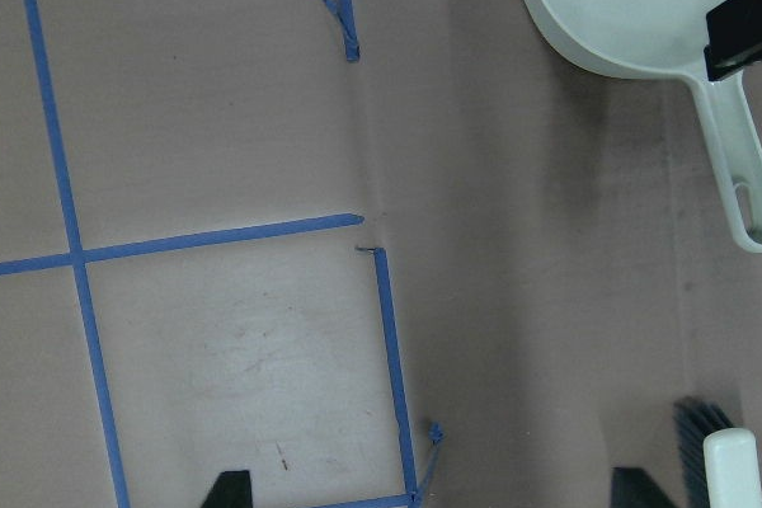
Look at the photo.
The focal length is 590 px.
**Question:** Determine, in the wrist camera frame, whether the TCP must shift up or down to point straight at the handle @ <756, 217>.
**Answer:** up

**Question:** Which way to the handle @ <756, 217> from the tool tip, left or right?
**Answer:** right

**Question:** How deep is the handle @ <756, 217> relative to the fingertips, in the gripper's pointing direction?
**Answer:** 0.241m

